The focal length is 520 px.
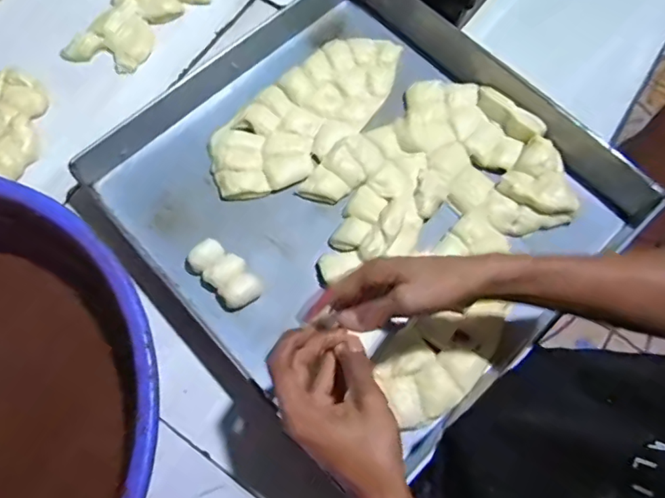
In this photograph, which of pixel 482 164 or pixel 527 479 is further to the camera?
pixel 482 164

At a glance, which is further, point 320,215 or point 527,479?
point 320,215

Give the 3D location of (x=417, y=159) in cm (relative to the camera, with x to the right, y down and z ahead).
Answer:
(9.7, -10.5, 61.8)

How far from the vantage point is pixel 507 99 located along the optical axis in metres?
0.629

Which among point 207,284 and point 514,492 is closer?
point 514,492

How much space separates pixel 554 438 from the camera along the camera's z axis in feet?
1.413

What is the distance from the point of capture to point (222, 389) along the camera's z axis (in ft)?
1.769

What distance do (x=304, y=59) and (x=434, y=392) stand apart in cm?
43.0

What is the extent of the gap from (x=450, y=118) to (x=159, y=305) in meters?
0.402

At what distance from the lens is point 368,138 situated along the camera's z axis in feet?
2.055

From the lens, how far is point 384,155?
2.030 ft

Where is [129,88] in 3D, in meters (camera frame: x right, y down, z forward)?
(-0.257, -0.203, 0.637)

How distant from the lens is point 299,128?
24.72 inches

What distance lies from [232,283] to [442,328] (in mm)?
222

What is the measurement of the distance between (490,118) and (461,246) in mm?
170

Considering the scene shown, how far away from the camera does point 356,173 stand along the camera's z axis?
60.9 cm

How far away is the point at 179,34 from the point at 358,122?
0.882 feet

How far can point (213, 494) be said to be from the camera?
50.6 centimetres

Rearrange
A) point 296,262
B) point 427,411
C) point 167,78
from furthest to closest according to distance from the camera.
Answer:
point 167,78
point 296,262
point 427,411

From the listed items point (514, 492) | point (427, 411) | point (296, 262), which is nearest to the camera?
point (514, 492)

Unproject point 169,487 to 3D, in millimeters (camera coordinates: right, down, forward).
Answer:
(-158, 229, 500)

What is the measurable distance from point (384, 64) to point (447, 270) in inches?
13.55

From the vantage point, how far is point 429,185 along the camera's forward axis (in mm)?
610
